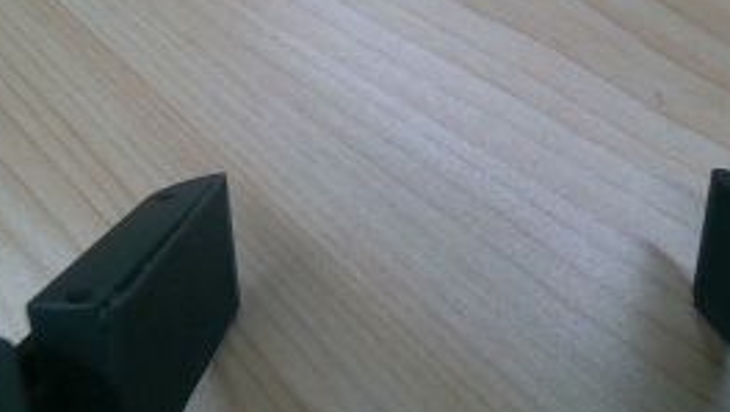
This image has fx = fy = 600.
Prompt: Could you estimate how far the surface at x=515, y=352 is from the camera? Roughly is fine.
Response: About 10 centimetres

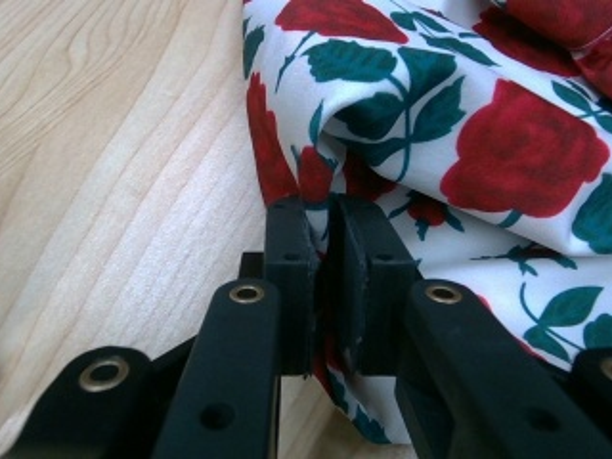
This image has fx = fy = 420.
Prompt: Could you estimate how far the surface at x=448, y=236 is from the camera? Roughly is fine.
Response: About 10 centimetres

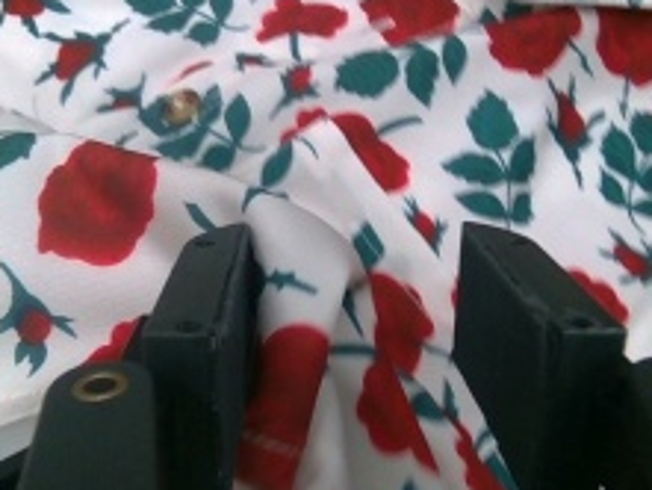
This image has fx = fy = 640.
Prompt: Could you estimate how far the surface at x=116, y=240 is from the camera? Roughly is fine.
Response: About 13 centimetres

